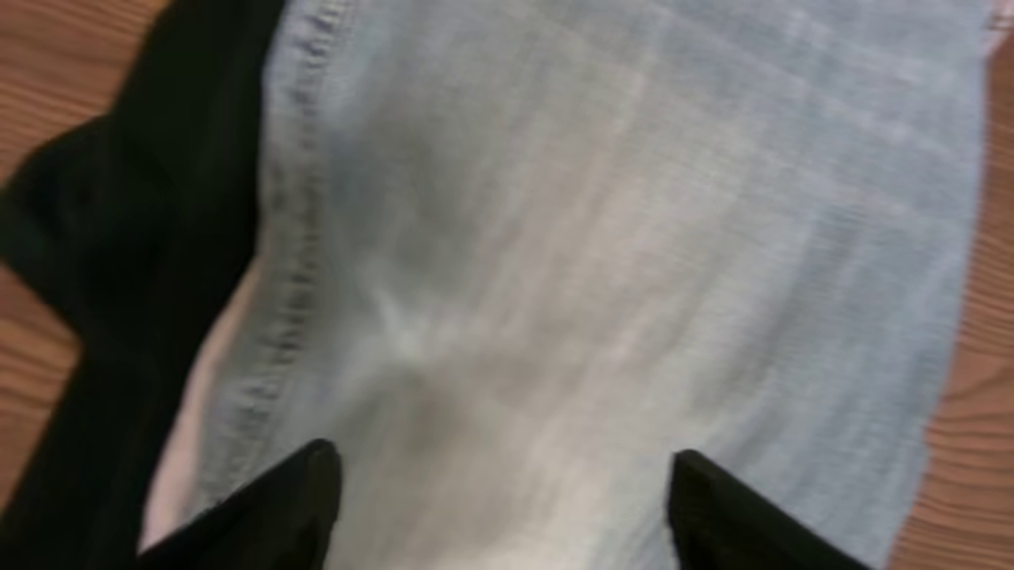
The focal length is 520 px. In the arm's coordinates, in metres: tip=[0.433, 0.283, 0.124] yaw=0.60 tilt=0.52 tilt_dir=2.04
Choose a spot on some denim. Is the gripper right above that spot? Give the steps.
Denim: at (618, 200)
Spot straight below the gripper: (488, 398)
Offset right in the picture: about 0.039 m
Offset up in the picture: about 0.064 m
Picture right, in the arm's axes = (cos(yaw), sin(yaw)) = (cos(0.60), sin(0.60)) = (0.825, 0.565)
Picture up, in the arm's axes = (-sin(yaw), cos(yaw)) = (-0.565, 0.825)
Move = offset right * picture right + offset up * picture up = 0.039 * (0.825, 0.565) + 0.064 * (-0.565, 0.825) = (-0.004, 0.075) m
Goal = tip + move = (0.433, 0.283) + (-0.004, 0.075) = (0.429, 0.358) m
Length of the move = sqrt((-0.004)^2 + 0.075^2) = 0.075 m
Lined up (within 0.02 m)? 0.075 >= 0.02, so no
